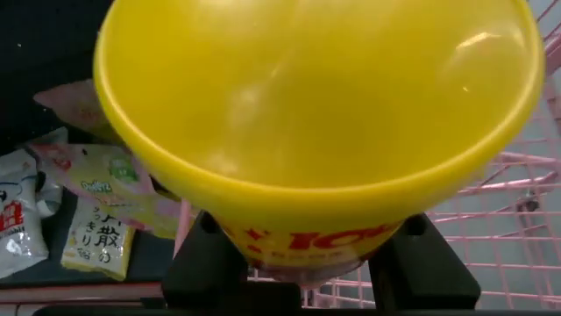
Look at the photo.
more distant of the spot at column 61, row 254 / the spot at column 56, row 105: The spot at column 61, row 254.
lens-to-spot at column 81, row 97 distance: 33.2 cm.
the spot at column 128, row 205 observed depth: 33.6 cm.
